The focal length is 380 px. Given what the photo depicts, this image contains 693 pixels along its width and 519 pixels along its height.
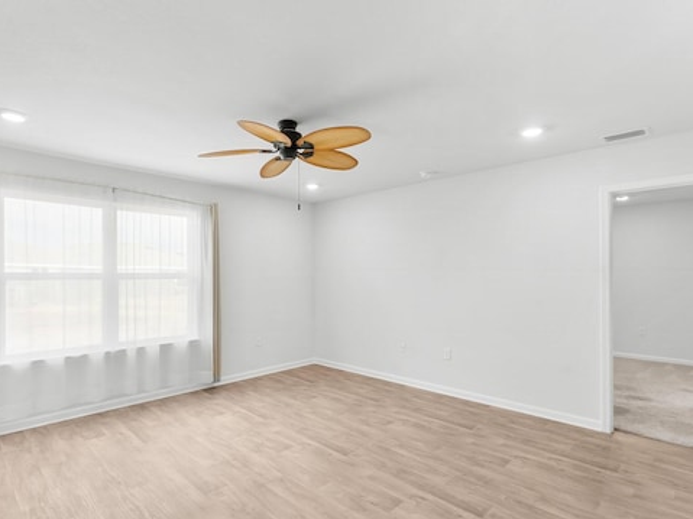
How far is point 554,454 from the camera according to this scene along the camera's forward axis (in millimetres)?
3059

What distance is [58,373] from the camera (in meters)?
3.42

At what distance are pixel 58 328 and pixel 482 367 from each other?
4.37 metres

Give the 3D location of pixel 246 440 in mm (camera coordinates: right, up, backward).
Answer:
(-862, -1551, -3149)

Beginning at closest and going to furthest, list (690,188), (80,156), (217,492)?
(217,492), (80,156), (690,188)

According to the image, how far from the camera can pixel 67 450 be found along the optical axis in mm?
2848

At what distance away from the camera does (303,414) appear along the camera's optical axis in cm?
379

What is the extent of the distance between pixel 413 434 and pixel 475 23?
304 centimetres

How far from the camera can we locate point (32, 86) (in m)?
2.20

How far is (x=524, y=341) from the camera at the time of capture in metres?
4.05

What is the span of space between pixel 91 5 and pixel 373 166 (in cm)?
294

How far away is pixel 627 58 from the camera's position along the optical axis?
2178mm

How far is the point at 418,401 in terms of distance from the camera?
4.29m

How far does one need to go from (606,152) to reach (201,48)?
137 inches

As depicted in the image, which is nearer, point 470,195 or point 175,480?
point 175,480

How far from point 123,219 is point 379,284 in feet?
10.6

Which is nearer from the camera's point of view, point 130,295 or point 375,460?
point 375,460

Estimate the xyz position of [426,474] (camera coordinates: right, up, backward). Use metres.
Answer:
(0.55, -1.52, -2.68)

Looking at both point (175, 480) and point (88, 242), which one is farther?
point (88, 242)

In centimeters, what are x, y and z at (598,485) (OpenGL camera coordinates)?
(166, -150, -263)

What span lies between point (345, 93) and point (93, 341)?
342cm

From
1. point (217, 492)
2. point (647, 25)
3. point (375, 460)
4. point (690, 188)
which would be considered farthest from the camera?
point (690, 188)

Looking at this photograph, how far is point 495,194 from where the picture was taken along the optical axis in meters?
4.31
